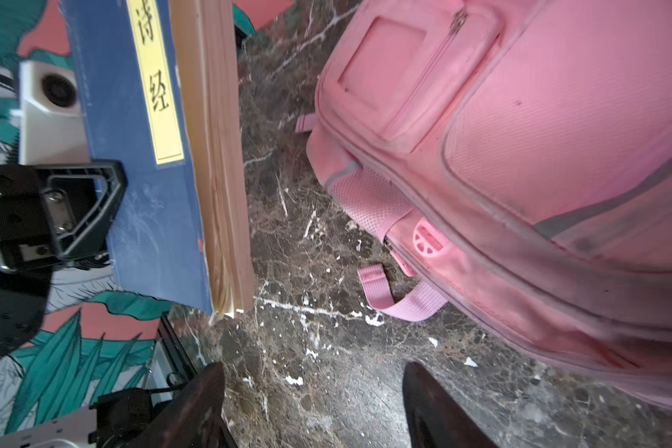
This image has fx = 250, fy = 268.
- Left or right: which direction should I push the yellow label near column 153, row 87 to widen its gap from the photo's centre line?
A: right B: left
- B: left
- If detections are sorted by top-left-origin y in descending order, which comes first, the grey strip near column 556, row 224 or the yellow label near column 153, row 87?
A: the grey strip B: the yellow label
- A: the grey strip
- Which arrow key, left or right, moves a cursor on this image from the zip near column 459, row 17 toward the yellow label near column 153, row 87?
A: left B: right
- A: left
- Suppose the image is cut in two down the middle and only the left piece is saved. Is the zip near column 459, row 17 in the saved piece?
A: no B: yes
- A: no
